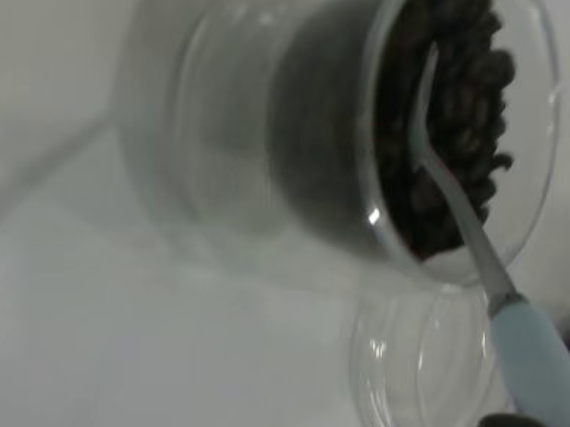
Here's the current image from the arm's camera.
Q1. How much distance separates the camera from the spot at (127, 238) (centimeters)?
A1. ~25.7 centimeters

Q2. what is distance of the spot at (212, 273) to the camera
[centimeters]
A2. ~28.2 centimeters

Q3. How far back from the lens is the spot at (30, 228) (centimeters)?
A3. ~23.4 centimeters

Q4. how far is the spot at (395, 141) from the spot at (127, 238) in real life
[centimeters]
A4. ~8.2 centimeters

Q5. Could you tell me how far apart the spot at (409, 236) and the spot at (212, 273) really are (centimeters)?
A5. ~7.3 centimeters

